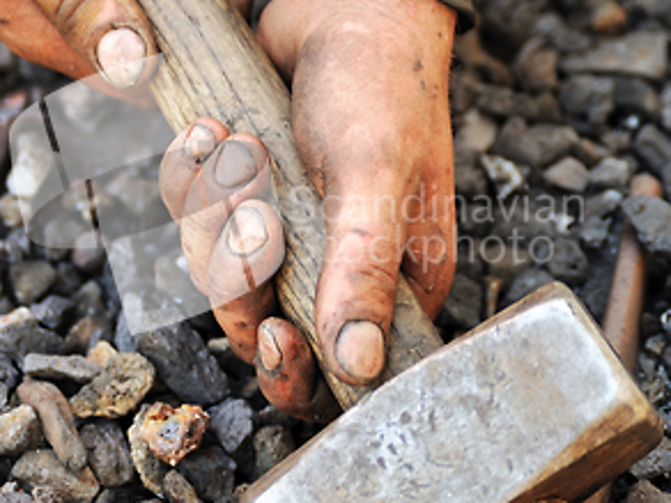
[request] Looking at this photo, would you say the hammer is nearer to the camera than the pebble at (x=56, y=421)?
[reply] yes
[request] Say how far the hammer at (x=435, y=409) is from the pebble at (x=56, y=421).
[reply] about 5.9 inches
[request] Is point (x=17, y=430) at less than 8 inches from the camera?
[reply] no
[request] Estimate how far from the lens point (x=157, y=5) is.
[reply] about 20.2 inches
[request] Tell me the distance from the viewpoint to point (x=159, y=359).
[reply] about 20.1 inches
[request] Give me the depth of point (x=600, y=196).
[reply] about 22.5 inches
